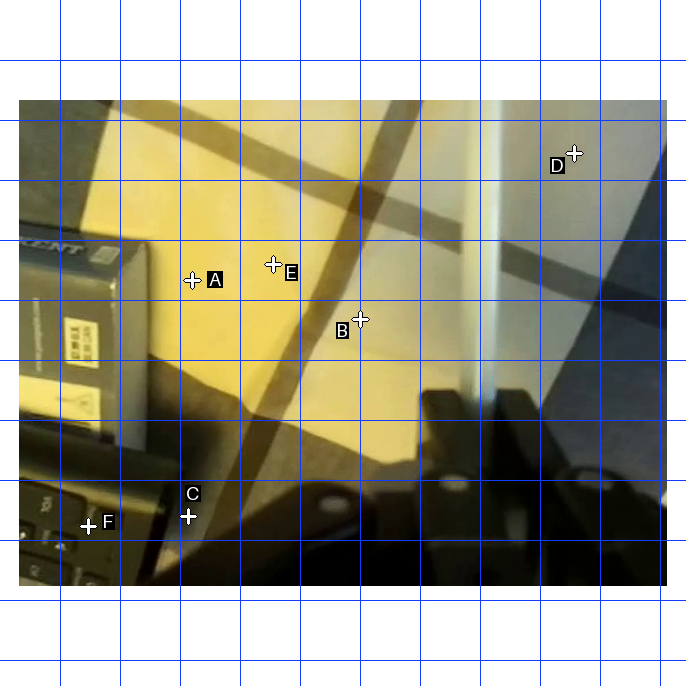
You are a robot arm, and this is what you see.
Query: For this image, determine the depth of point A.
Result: It's about 0.259 metres away.
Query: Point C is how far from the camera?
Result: It's roughly 0.293 metres from the lens.
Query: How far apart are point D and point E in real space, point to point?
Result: Around 0.096 metres, point to point.
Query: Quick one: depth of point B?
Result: 0.261 metres.
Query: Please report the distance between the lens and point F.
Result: It's about 0.242 metres away.
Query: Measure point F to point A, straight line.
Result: My estimate is 0.079 metres.
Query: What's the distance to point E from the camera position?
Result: 0.256 metres.
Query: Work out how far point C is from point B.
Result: About 0.096 metres.
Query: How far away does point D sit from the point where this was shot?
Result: It's 0.257 metres away.
